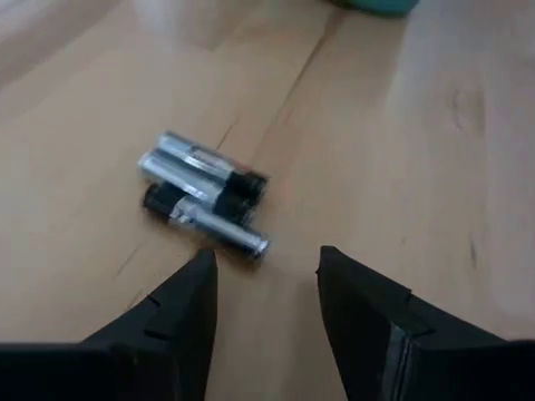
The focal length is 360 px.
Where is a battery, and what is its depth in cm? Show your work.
Position in the image: (169, 202)
Edge pixels: (146, 190), (262, 255)
Span in pixels = √((262 - 146)² + (255 - 190)²) = 133 px
True span ≈ 4.3 cm
Depth = focal length × true span / span in pixels = 360 × 4.3 / 133 = 11.6 cm
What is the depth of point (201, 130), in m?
0.151
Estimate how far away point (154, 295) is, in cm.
7.5
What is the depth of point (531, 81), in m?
0.203
